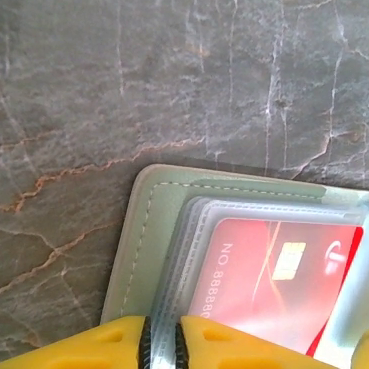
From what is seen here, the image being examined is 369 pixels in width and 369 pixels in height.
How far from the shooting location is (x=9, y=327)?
7.9 cm

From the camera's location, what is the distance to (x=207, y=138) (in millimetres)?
88

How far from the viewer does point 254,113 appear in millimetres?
92

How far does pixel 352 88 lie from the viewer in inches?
4.20

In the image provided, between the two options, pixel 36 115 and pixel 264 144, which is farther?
pixel 264 144

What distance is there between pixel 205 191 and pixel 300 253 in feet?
0.12

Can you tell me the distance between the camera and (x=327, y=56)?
0.10m

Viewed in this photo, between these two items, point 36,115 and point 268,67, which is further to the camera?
point 268,67

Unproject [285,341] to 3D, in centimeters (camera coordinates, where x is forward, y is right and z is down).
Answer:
(11.8, 3.0, 4.7)

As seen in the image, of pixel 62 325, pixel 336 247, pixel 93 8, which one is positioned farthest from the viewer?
pixel 336 247

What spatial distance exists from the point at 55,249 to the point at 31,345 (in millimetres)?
24

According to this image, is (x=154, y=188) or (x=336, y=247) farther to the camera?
(x=336, y=247)

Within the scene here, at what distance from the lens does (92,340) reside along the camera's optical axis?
0.247 feet

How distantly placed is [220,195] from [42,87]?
0.157 feet

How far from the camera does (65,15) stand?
2.47 inches

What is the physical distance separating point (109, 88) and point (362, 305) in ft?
0.39

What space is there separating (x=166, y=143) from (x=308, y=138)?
0.04 meters

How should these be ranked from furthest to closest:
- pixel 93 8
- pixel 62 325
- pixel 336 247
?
pixel 336 247, pixel 62 325, pixel 93 8

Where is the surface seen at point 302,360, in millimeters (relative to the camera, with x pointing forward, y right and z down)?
(70, 21, 31)

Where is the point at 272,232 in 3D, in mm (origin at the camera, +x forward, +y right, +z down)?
(100, 22, 12)

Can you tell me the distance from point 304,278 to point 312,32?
0.06 metres

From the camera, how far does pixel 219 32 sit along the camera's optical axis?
79mm

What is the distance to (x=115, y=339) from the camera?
0.08 meters
